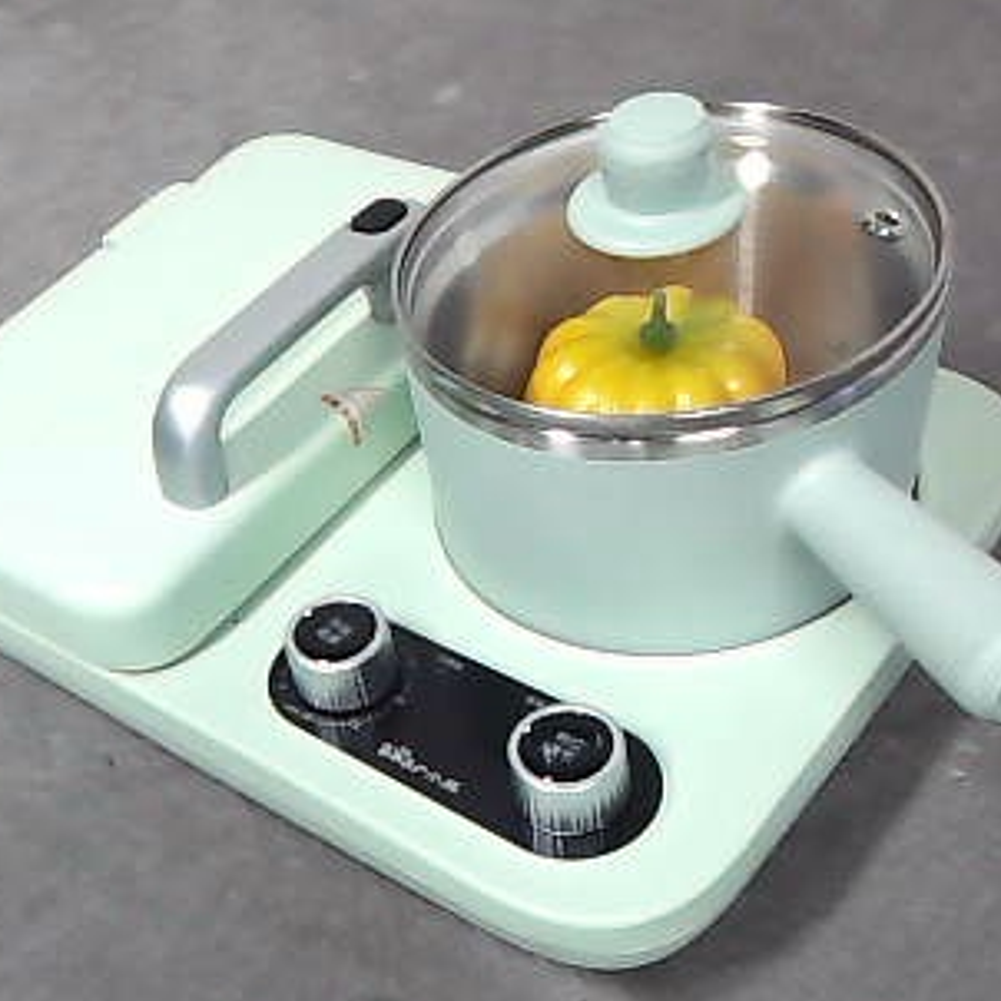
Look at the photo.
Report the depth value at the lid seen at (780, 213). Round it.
46 cm
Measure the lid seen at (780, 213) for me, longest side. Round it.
16 cm
